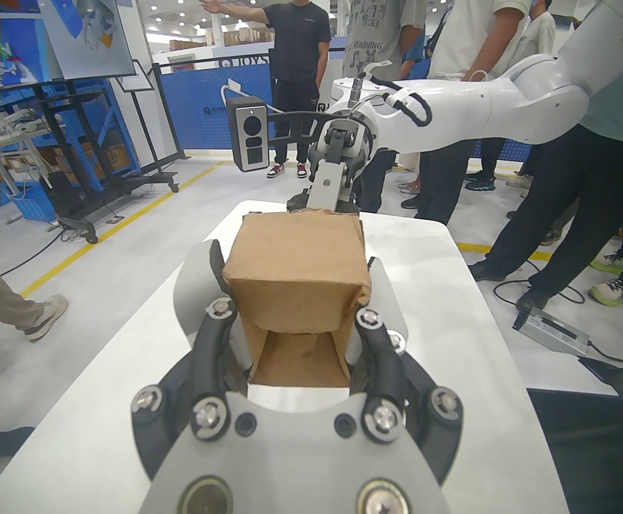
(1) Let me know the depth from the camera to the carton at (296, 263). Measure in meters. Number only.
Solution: 0.10
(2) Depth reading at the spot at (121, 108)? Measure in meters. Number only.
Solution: 2.34
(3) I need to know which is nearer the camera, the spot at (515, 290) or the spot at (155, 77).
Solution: spot at (515, 290)
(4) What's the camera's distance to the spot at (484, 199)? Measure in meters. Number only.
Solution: 2.05
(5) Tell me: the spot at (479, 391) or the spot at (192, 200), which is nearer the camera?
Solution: spot at (479, 391)
